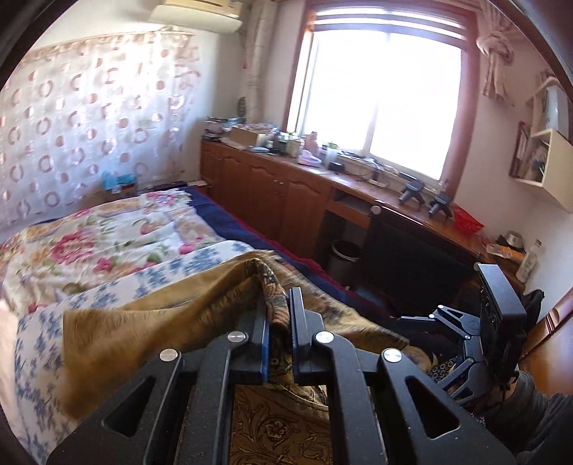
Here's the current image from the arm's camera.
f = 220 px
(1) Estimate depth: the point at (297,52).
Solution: ~1367 millimetres
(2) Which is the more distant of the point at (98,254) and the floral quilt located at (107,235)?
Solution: the floral quilt located at (107,235)
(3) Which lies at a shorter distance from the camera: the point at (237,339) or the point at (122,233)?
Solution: the point at (237,339)
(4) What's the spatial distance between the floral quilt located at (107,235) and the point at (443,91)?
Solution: ~2101 millimetres
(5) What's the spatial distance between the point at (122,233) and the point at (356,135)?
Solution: ~1633 millimetres
